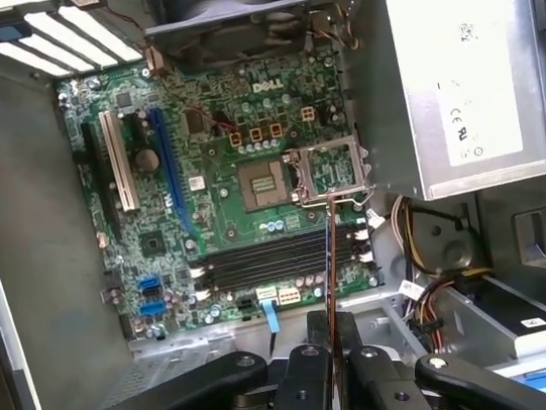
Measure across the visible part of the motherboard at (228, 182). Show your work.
Actual span: about 24.9 cm
Edges: (91, 214), (365, 152)
Span in pixels = sqrt((365 - 91)^2 + (214 - 152)^2) = 281 px
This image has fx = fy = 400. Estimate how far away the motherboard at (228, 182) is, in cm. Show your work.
Depth = focal length * actual span / span in pixels = 400 * 24.9 / 281 = 35.4 cm
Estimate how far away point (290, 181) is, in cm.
36.0
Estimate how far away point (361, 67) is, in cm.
30.0
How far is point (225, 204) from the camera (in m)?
0.361
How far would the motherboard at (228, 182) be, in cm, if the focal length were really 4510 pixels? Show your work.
Depth = focal length * actual span / span in pixels = 4510 * 24.9 / 281 = 399.6 cm
